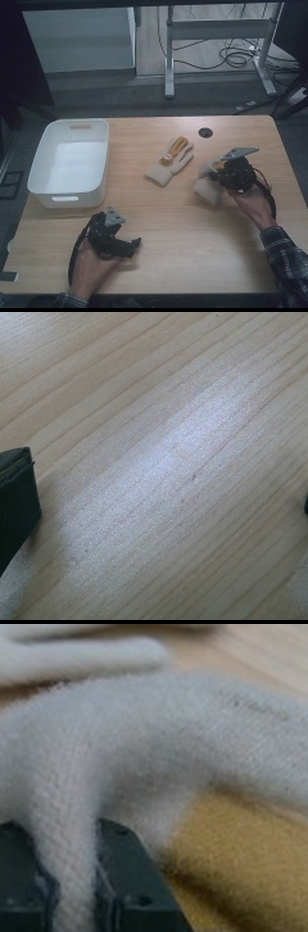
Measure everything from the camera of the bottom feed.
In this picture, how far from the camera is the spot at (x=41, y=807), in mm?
From the viewpoint of this photo, the spot at (x=41, y=807) is 98 mm away.
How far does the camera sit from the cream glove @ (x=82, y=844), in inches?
From the lens, the cream glove @ (x=82, y=844) is about 3.6 in away.
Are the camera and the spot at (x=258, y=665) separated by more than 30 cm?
no
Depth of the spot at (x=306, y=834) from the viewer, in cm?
The camera sees the spot at (x=306, y=834) at a depth of 15.0 cm.
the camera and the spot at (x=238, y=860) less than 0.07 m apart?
no
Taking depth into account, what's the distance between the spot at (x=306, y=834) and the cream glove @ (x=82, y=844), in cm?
A straight line from the spot at (x=306, y=834) to the cream glove @ (x=82, y=844) would be 7.6 cm long.
